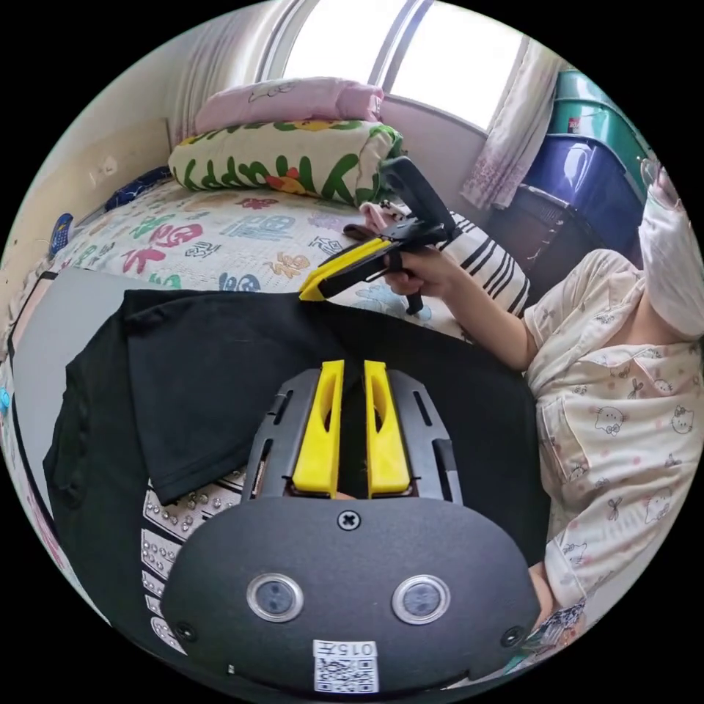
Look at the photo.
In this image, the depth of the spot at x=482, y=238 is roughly 576 mm.
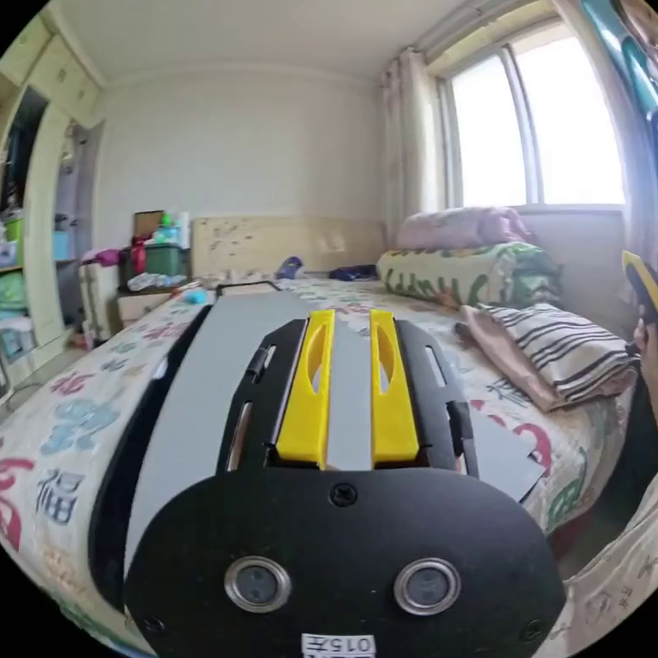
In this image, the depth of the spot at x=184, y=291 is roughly 2178 mm.
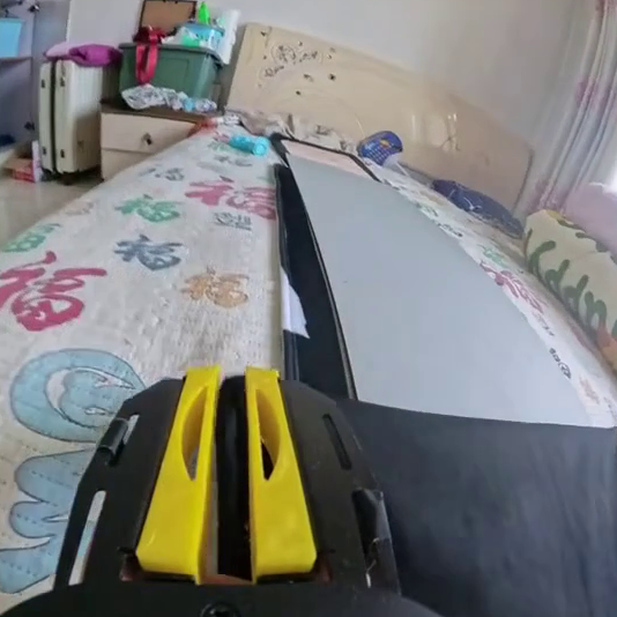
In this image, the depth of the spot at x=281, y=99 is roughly 2420 mm.
